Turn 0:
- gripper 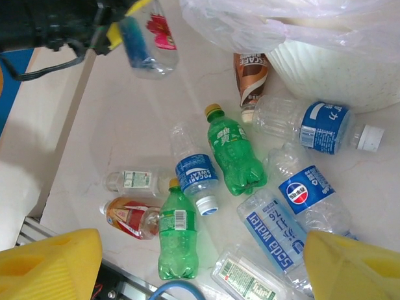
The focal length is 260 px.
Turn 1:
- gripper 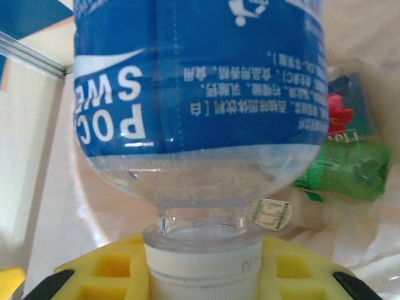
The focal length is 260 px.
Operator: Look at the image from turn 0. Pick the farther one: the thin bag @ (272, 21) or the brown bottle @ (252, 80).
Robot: the brown bottle
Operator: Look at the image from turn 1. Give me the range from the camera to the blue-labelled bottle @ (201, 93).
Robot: around 0.060 meters
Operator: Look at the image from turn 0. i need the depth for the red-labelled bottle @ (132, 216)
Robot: around 0.435 meters
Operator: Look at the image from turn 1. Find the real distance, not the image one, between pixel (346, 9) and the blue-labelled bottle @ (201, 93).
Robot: around 0.229 meters
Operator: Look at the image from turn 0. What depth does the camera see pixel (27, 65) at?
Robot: around 0.670 meters
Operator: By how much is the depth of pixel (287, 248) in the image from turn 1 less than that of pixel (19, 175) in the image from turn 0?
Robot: 0.606 meters
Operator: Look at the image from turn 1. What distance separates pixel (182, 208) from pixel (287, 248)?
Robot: around 0.035 meters
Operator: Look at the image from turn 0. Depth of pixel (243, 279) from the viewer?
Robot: around 0.316 meters
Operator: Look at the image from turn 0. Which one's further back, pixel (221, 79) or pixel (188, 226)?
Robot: pixel (221, 79)
